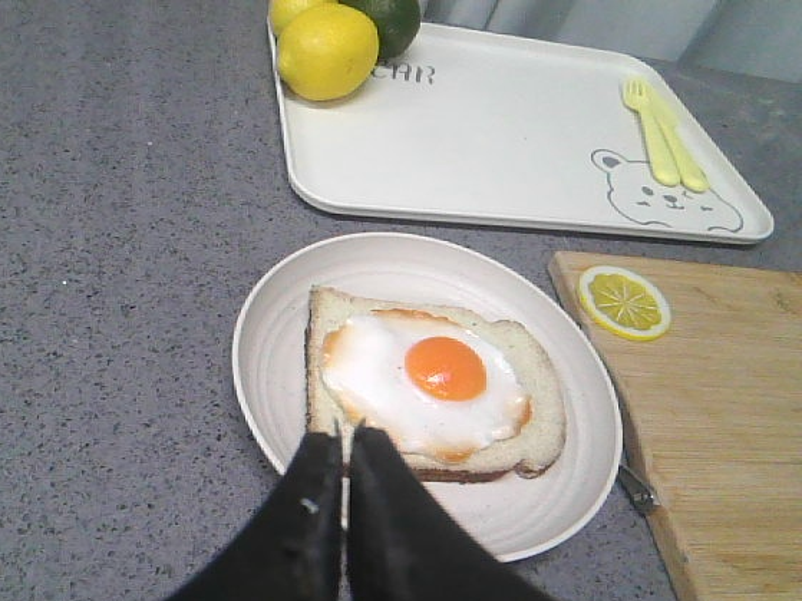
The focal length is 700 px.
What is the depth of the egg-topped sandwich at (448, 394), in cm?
35.8
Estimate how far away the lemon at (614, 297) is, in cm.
40.9
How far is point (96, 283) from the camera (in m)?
0.37
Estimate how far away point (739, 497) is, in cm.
35.6
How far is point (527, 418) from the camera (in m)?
0.35
